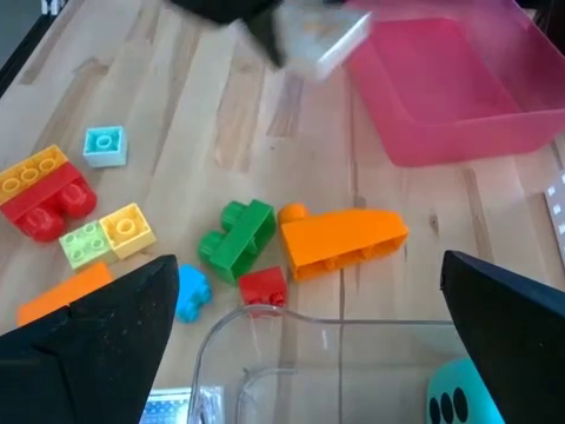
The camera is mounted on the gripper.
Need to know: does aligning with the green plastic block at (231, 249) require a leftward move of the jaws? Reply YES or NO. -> YES
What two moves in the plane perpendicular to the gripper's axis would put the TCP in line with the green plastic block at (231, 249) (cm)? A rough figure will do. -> Move the gripper 5 cm left and 7 cm down.
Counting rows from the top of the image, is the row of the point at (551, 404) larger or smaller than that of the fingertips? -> The row number is larger for the point at (551, 404).
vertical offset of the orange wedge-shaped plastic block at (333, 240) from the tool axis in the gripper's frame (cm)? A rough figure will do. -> Go 7 cm down.
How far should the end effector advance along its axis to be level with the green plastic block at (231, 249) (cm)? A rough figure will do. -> Estimated 16 cm.
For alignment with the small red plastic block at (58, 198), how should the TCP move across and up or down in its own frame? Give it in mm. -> Shift 196 mm left and 46 mm down.
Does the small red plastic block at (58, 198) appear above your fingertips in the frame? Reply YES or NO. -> YES.
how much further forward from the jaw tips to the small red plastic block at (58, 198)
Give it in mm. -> Around 201 mm to go.
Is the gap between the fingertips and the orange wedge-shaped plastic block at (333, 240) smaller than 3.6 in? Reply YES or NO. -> NO
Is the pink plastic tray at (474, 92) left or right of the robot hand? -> Confirmed: right.
